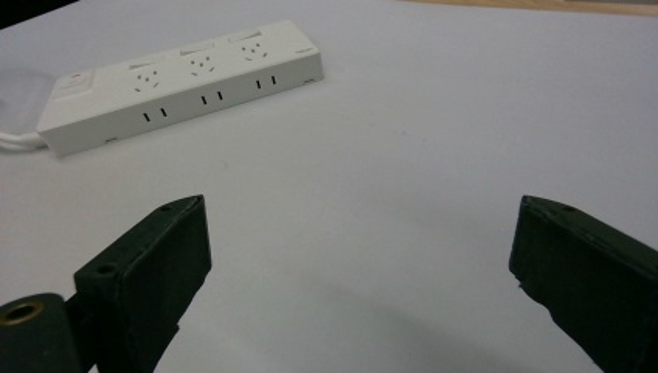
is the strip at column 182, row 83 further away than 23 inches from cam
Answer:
No
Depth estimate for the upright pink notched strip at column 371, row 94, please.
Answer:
I can't answer that: there isn't an upright pink notched strip in the photo.
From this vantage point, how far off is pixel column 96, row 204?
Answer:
8.2 inches
